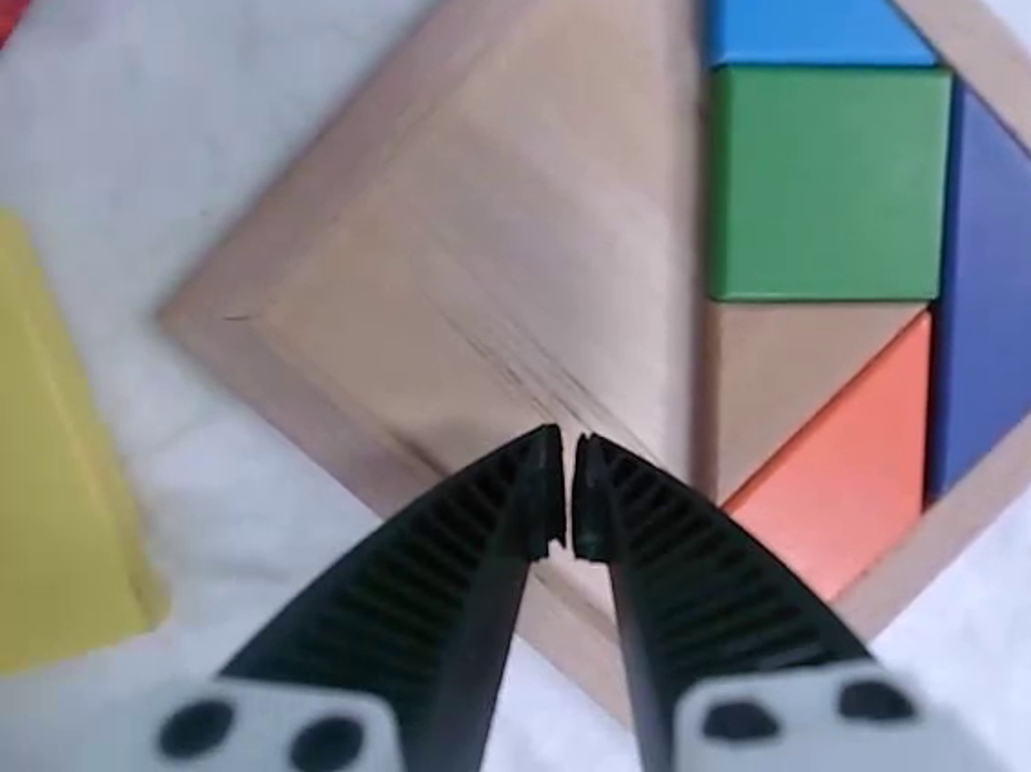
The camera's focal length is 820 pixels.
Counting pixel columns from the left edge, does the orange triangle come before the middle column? no
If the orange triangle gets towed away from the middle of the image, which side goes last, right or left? left
